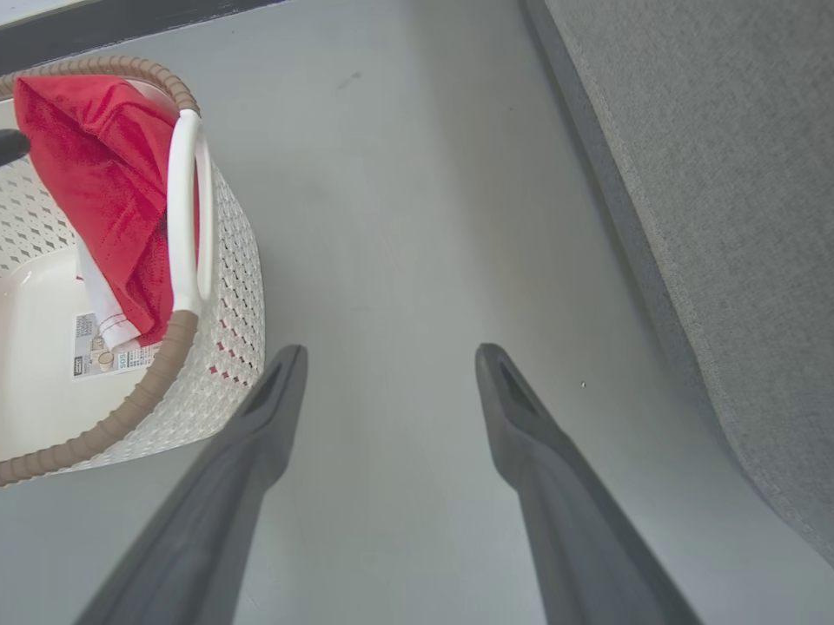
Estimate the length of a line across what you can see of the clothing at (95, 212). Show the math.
Physical size ≈ 13.3 cm
Edges: (95, 75), (95, 314)
Size in pixels = 314 − 75 = 239 px
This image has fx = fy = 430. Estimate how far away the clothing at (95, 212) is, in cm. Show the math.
Distance from the camera = focal length × physical size / size in pixels = 430 × 13.3 / 239 = 23.9 cm
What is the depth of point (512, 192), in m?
0.359
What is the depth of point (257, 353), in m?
0.300
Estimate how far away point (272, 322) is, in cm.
34.8
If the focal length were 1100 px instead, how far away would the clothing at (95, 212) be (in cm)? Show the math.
Distance from the camera = focal length × physical size / size in pixels = 1100 × 13.3 / 239 = 61.2 cm
